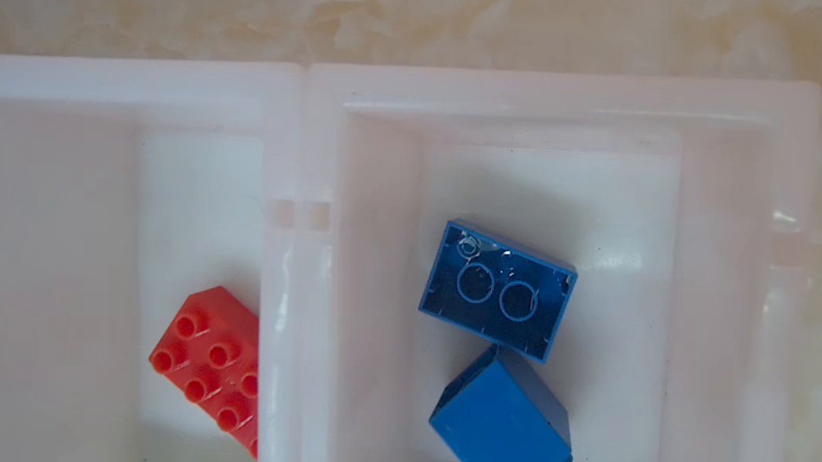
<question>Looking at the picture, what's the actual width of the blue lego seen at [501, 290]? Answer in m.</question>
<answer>Roughly 0.032 m.</answer>
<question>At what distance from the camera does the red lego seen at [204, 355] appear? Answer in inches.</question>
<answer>Roughly 7.9 in.</answer>
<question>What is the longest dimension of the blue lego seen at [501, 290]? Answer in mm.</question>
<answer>Roughly 48 mm.</answer>
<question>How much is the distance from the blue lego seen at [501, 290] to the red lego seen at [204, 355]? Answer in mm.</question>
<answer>Roughly 117 mm.</answer>
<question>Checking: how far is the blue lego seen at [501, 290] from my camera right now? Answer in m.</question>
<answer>Roughly 0.183 m.</answer>
